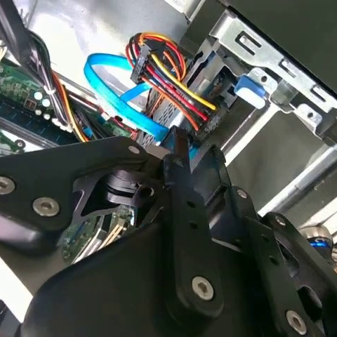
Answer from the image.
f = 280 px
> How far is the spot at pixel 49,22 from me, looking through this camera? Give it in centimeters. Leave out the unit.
26.8
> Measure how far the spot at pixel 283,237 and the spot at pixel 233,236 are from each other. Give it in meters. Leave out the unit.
0.022
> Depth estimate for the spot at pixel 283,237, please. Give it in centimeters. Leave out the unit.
10.6
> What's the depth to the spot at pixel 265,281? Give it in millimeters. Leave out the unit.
73
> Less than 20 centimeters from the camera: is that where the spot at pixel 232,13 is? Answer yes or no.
yes
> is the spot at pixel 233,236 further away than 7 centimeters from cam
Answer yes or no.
yes
